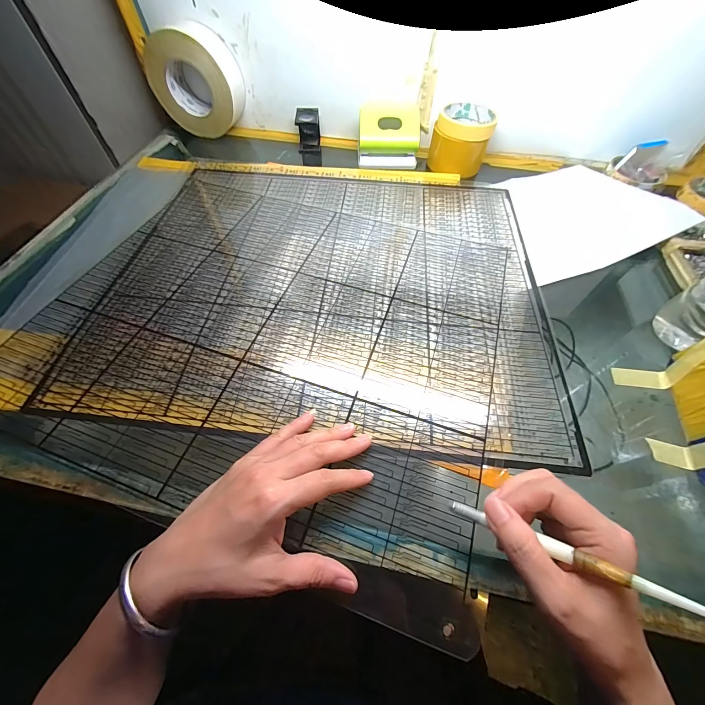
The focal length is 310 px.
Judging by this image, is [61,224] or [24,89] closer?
[61,224]

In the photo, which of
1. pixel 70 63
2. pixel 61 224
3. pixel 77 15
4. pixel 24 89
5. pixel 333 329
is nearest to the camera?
pixel 333 329

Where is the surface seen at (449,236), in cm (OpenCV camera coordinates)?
(13.5, -16.1, 42.5)

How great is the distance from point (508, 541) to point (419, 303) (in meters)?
0.244

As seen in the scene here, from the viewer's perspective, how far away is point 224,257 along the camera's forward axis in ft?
1.305

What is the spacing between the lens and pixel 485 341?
1.078ft

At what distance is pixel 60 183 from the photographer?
913mm

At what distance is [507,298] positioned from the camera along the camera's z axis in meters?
0.364

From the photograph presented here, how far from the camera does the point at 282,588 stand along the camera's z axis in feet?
0.654

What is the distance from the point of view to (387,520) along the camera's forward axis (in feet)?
0.782

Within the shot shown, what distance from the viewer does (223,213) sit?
1.478ft

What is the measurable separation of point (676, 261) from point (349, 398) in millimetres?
473

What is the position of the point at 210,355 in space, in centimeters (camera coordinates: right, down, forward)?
(-14.7, 0.4, 31.4)

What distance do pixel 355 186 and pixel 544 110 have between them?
34.7 cm

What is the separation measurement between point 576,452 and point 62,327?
0.529 metres

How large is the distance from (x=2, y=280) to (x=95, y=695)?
45.4cm

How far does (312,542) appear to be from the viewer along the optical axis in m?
0.232

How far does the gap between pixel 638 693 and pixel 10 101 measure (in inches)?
55.96

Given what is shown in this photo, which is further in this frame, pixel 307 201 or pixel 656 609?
pixel 307 201

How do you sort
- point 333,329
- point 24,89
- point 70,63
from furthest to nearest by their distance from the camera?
point 24,89 > point 70,63 > point 333,329

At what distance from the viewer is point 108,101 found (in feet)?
2.297

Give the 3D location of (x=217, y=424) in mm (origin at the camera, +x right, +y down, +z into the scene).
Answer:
(-123, 66, 278)

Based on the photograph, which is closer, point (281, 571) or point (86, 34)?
point (281, 571)
